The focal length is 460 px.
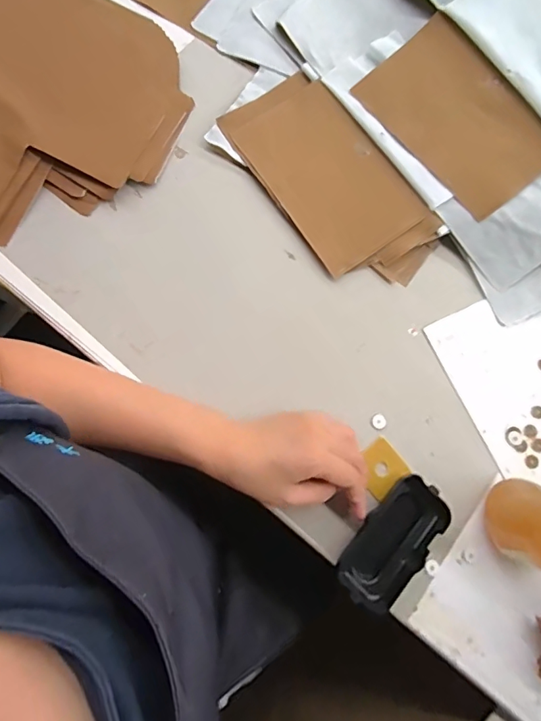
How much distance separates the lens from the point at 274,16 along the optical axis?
489mm

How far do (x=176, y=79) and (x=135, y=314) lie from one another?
0.282m

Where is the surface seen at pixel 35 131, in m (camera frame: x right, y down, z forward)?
(-0.259, -0.251, 0.445)

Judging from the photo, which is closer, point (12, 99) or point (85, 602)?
point (85, 602)

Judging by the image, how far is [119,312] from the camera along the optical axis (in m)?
0.466

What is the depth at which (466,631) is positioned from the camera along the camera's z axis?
0.472 meters

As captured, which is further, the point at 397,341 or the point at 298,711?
the point at 298,711

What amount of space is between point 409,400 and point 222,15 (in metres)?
0.500

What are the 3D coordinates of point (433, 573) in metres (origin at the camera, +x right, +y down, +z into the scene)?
(0.139, 0.175, 0.472)

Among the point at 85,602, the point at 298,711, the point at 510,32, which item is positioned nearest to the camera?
the point at 85,602

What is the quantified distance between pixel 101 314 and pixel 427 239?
35.0cm

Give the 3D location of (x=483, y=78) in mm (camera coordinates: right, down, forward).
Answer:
(227, -302, 453)

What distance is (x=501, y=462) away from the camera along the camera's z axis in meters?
0.486

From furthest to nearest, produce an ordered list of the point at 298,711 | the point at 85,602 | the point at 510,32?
the point at 298,711
the point at 510,32
the point at 85,602

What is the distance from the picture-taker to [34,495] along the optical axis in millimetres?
262

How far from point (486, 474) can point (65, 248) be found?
1.542 ft

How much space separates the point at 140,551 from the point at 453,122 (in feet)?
1.603

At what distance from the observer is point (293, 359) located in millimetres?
484

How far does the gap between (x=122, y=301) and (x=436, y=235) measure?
33.7 cm

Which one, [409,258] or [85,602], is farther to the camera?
[409,258]

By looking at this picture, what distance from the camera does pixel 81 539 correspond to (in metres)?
0.266

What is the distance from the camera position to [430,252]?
0.494m

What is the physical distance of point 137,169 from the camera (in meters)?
0.462
